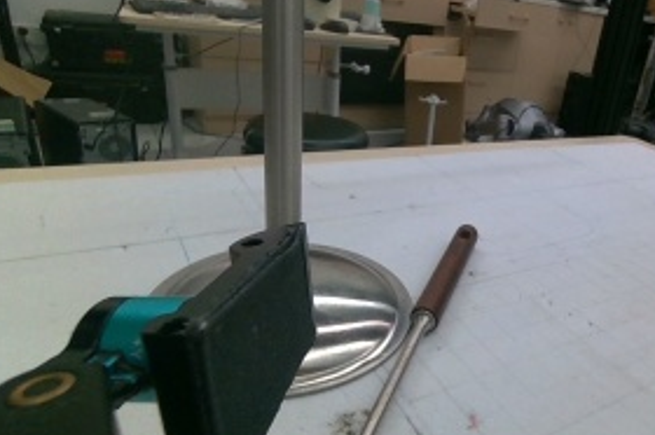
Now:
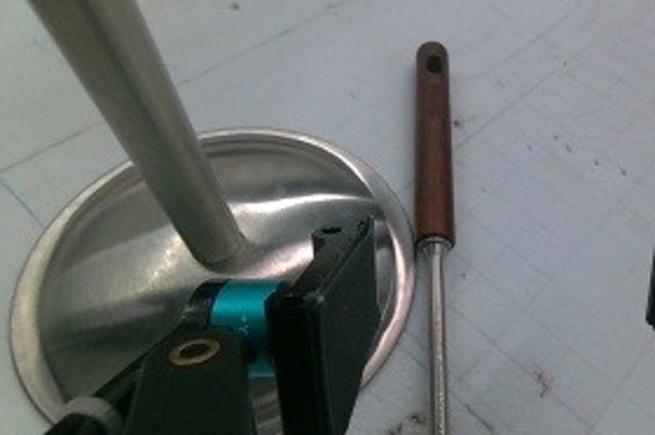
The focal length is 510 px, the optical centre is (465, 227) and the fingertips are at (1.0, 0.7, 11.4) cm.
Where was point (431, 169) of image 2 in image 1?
[439, 279]
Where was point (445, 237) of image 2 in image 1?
[433, 313]
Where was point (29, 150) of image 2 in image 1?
[203, 232]
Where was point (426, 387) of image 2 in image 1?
[381, 398]
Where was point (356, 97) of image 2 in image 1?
[407, 248]
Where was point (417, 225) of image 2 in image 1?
[415, 306]
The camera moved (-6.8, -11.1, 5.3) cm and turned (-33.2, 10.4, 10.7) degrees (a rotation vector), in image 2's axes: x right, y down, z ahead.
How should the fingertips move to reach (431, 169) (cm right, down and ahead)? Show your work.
Match in image 1: (439, 279)
Lens distortion: small
With the camera's turn undone = (439, 279) rotated by (33.2, -10.4, -10.7) degrees = (314, -24)
Disparity in y = -24 - 169 = -193 px
Pixels from centre = -24 - 227 = -251 px
Depth = (focal length × move down - pixels from centre × move ahead) / disparity = (510 × (-11.1) - (-251) × 5.3) / (-193) = (-5661 - (-1330.3)) / (-193) = -4330.7 / (-193) = 22.4 cm
Right of the camera = (x - centre x) × depth / focal length = (431 - 465) × 22.4 / 510 = -1.5 cm
Down from the camera = (y - centre y) × depth / focal length = (169 - 227) × 22.4 / 510 = -2.5 cm
Offset = (right, down, depth) - fingertips = (-1.5, -2.5, 22.4) - (1.0, 0.7, 11.4) = (-2.5, -3.2, 11.0) cm
Is that point where the fingertips would close? no
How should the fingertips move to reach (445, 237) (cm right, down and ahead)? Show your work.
Match in image 1: (433, 313)
Lens distortion: small
With the camera's turn undone = (433, 313) rotated by (33.2, -10.4, -10.7) degrees = (318, 18)
Disparity in y = 18 - 237 = -219 px
Pixels from centre = 18 - 227 = -209 px
Depth = (focal length × move down - pixels from centre × move ahead) / disparity = (510 × (-11.1) - (-209) × 5.3) / (-219) = (-5661 - (-1107.7)) / (-219) = -4553.3 / (-219) = 20.8 cm
Right of the camera = (x - centre x) × depth / focal length = (445 - 465) × 20.8 / 510 = -0.8 cm
Down from the camera = (y - centre y) × depth / focal length = (237 - 227) × 20.8 / 510 = 0.4 cm
Offset = (right, down, depth) - fingertips = (-0.8, 0.4, 20.8) - (1.0, 0.7, 11.4) = (-1.8, -0.3, 9.4) cm
Is that point where the fingertips would close? no
